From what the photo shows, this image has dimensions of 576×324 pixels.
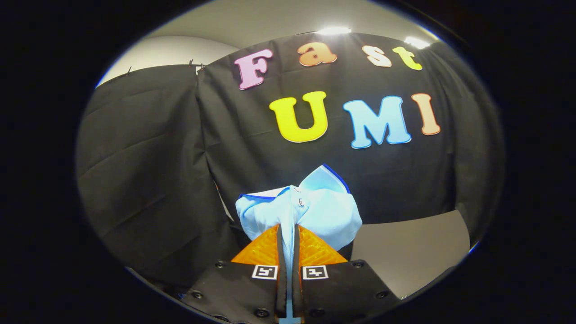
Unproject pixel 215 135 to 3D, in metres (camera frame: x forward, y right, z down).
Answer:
(0.781, -0.460, -0.226)

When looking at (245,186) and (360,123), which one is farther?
(245,186)

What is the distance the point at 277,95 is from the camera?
752 millimetres

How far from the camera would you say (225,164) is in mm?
818

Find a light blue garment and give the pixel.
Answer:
[315, 209]

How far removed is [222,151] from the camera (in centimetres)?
80.1

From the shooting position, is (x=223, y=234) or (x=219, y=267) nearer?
(x=219, y=267)

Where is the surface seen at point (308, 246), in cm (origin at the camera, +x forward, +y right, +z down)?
(9.6, 1.3, 6.8)

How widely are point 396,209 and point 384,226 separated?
22.94 inches

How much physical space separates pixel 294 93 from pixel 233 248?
120.2 cm

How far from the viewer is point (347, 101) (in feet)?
2.287

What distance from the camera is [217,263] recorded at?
0.199 ft

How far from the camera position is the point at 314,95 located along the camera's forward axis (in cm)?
72.6

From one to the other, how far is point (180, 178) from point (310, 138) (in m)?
0.793

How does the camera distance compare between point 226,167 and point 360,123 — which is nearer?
point 360,123

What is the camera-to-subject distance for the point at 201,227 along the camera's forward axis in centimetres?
72.1

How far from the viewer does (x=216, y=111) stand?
75.0cm

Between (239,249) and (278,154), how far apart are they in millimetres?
809
